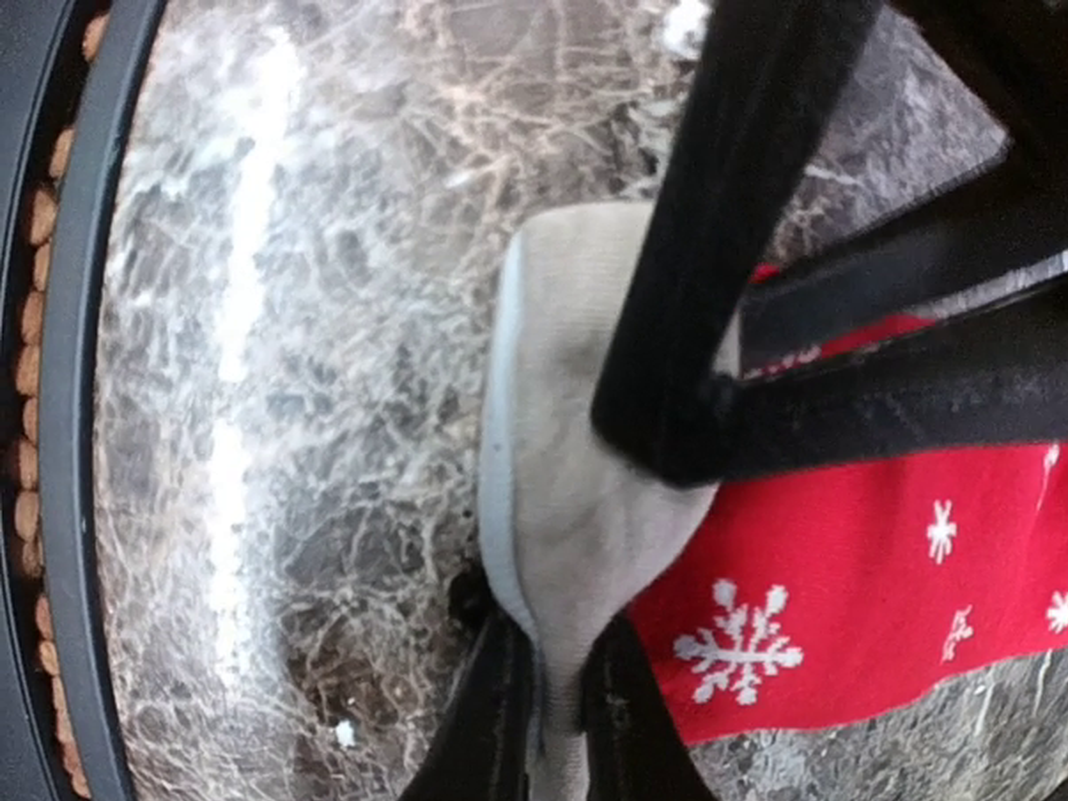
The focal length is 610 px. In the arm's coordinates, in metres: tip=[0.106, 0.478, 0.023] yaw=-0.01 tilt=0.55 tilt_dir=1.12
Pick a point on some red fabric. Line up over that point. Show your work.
Red fabric: pixel (875, 580)
Spot straight below the gripper: (557, 643)
Offset right in the picture ≈ 0.064 m
Offset up in the picture ≈ -0.002 m
Picture right, in the arm's axes = (cos(yaw), sin(yaw)) = (cos(-0.01), sin(-0.01)) = (1.000, -0.010)
Picture up, in the arm's axes = (-sin(yaw), cos(yaw)) = (0.010, 1.000)
Move = offset right × picture right + offset up × picture up = 0.064 × (1.000, -0.010) + (-0.002) × (0.010, 1.000) = (0.064, -0.003) m
New position = tip + move = (0.106, 0.478) + (0.064, -0.003) = (0.170, 0.475) m
Distance to move = √(0.064² + (-0.003)²) = 0.064 m
Lined up to begin with (within 0.02 m)? 0.064 ≥ 0.02, so no
